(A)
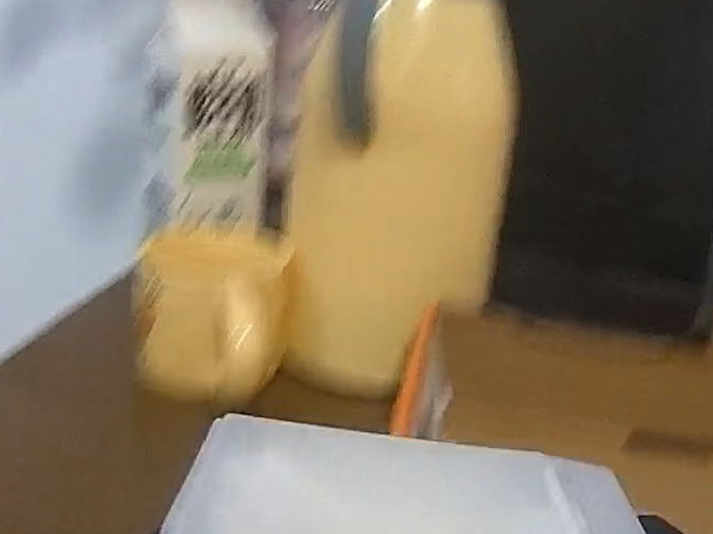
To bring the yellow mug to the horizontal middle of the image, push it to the right.
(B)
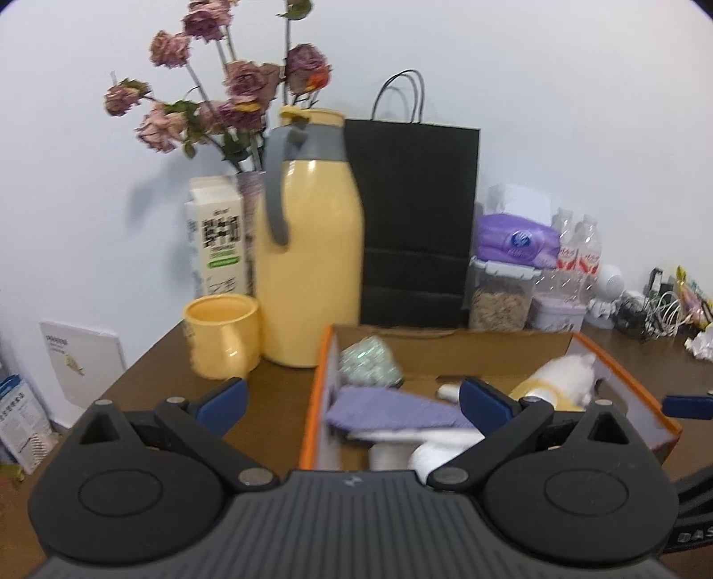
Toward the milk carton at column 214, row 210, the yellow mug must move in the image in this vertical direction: up.
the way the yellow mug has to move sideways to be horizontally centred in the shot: right.
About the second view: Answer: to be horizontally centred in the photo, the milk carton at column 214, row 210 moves right.
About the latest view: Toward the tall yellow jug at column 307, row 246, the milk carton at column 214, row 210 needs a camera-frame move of 0.149 m right, 0.068 m down and 0.073 m back.
